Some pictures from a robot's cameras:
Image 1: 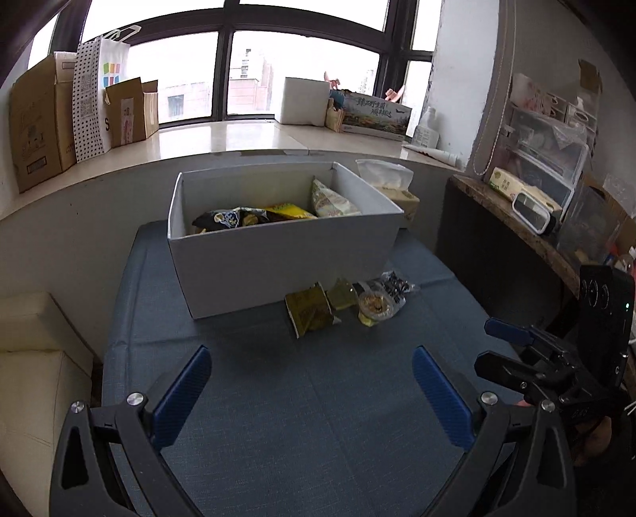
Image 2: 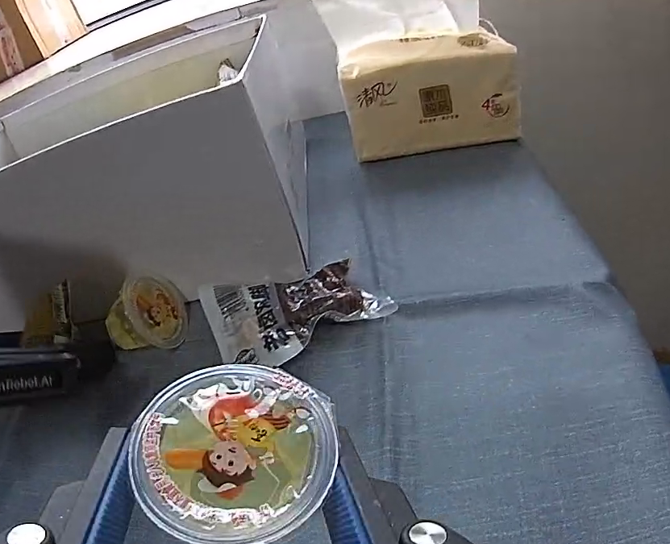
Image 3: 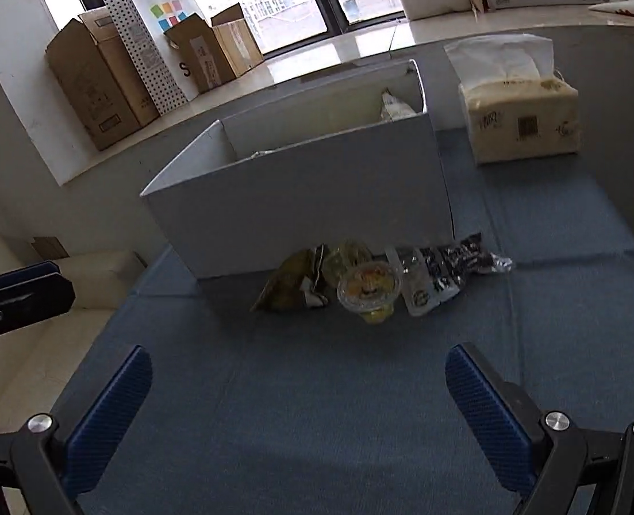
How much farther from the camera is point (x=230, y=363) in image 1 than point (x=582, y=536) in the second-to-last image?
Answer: 10.0 cm
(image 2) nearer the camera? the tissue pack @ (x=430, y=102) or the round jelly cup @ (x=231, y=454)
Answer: the round jelly cup
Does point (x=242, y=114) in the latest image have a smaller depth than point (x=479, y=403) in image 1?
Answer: no
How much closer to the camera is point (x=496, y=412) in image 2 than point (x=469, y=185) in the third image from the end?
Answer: 38.2 cm
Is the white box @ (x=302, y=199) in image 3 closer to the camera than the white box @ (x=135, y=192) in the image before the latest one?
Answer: no
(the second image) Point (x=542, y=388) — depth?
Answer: 19.7 cm
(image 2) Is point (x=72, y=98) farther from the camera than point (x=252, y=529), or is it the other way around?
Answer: point (x=72, y=98)
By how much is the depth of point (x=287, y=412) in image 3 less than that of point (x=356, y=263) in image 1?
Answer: 10.4 cm
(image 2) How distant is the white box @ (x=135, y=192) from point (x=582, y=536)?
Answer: 25.6 cm
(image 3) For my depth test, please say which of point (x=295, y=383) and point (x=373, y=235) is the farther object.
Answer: point (x=373, y=235)
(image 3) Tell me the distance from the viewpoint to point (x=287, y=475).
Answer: 19.0 cm
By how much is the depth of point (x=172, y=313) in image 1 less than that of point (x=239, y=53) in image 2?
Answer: 10.7 cm
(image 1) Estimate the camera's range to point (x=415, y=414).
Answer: 22.2 cm
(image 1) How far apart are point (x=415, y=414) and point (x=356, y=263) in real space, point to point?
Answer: 20.9 cm
